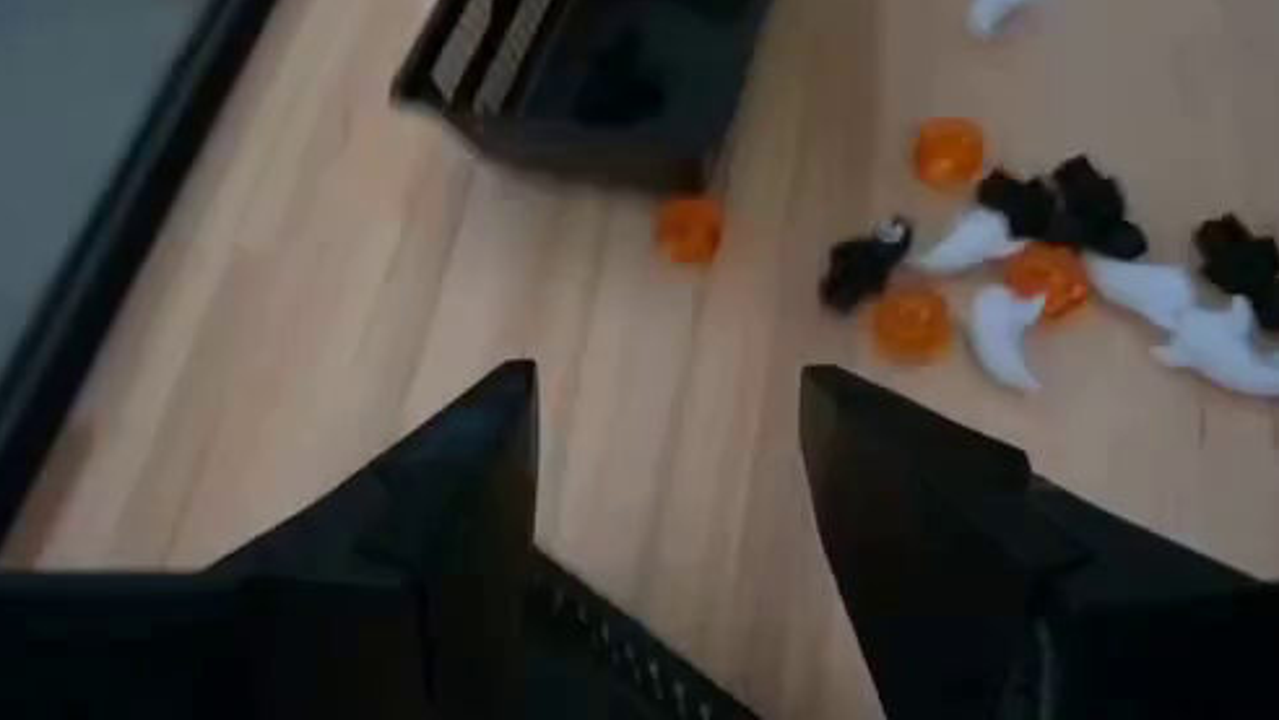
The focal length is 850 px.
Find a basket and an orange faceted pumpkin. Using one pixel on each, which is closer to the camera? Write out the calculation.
Basket: at (583, 53), depth ≈ 34.0 cm
Orange faceted pumpkin: at (952, 139), depth ≈ 27.9 cm
Comparison: 27.9 < 34.0
Closer to the camera: orange faceted pumpkin
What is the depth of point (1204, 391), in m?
0.23
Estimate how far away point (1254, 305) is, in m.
0.23
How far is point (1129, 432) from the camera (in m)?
0.23
